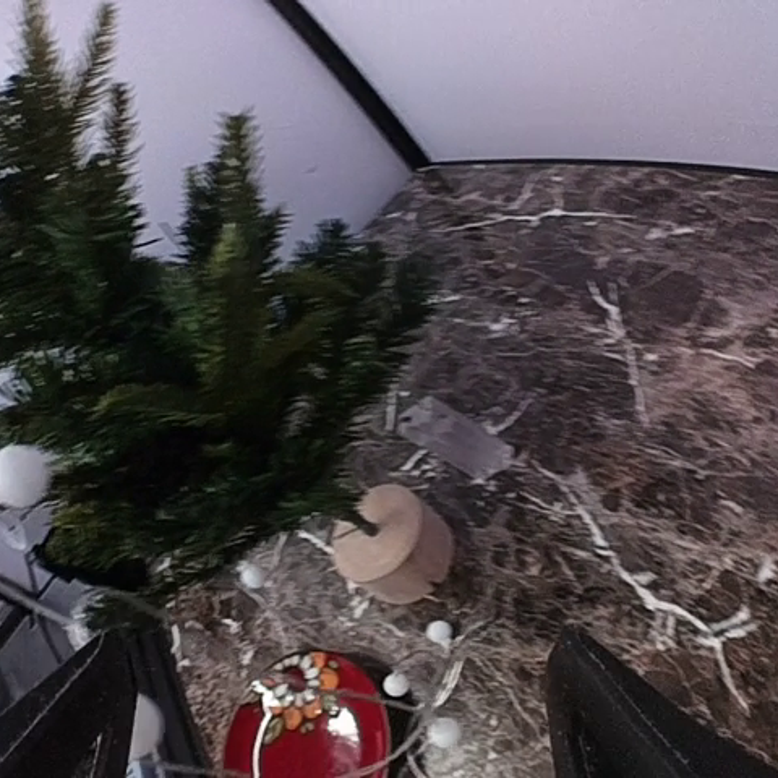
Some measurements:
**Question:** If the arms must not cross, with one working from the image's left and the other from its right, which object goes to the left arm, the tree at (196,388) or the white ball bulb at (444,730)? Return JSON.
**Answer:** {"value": "the tree"}

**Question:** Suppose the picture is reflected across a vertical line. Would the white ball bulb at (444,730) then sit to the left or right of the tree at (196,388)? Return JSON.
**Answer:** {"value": "left"}

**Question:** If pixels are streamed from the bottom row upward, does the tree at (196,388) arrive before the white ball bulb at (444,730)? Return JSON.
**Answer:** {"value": "no"}

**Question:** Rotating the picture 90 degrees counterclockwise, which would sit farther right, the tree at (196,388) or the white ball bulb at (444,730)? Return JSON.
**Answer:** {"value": "the white ball bulb"}

